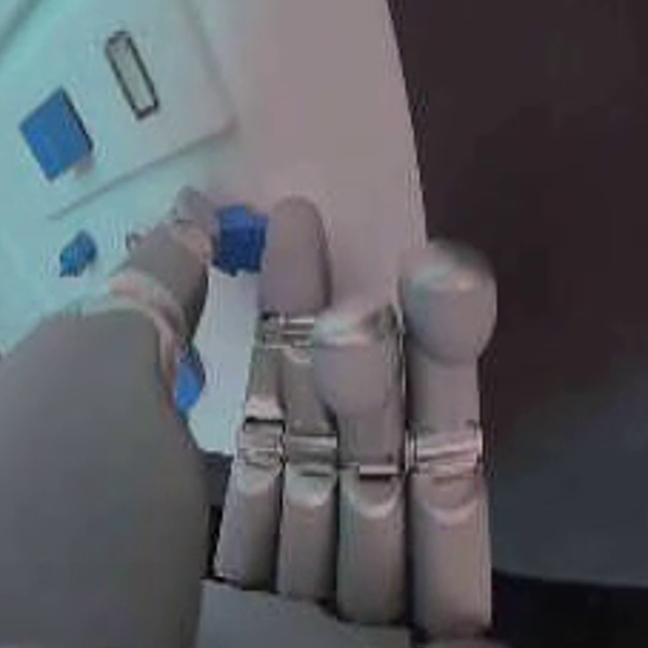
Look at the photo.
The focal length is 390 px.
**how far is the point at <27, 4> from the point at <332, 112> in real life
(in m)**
about 0.115 meters

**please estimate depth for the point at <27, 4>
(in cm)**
about 9.5 centimeters

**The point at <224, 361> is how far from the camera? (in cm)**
about 19.8 centimeters

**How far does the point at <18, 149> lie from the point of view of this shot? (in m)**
about 0.137 meters

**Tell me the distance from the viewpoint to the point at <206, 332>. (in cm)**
about 18.6 centimeters

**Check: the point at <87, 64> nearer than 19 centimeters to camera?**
yep

